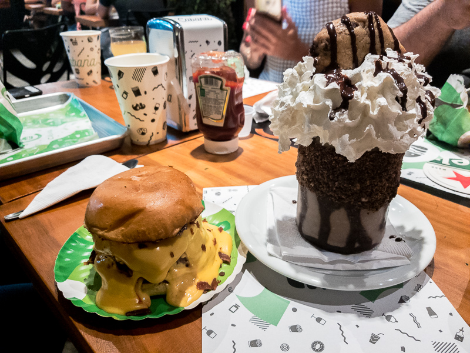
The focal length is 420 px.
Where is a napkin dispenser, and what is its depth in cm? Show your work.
Location: (181, 56)
Edges: (177, 129), (188, 16)
Size in the image = √((188 − 177)² + (129 − 16)²) = 114 px
Real size ≈ 16.8 cm
Distance = focal length × real size ÷ size in the image = 420 × 16.8 ÷ 114 = 61.9 cm
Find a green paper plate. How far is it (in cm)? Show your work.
Location: (91, 282)
Edges: (56, 280), (244, 259)
Size in the image = √((244 − 56)² + (280 − 259)²) = 189 px
Real size ≈ 16.4 cm
Distance = focal length × real size ÷ size in the image = 420 × 16.4 ÷ 189 = 36.4 cm
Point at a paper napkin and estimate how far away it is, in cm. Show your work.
Location: (317, 256)
Edges: (268, 223), (408, 263)
Size in the image = √((408 − 268)² + (263 − 223)²) = 146 px
Real size ≈ 13.1 cm
Distance = focal length × real size ÷ size in the image = 420 × 13.1 ÷ 146 = 37.7 cm
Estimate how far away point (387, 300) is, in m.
0.345
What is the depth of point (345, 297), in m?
0.350
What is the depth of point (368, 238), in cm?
37.4
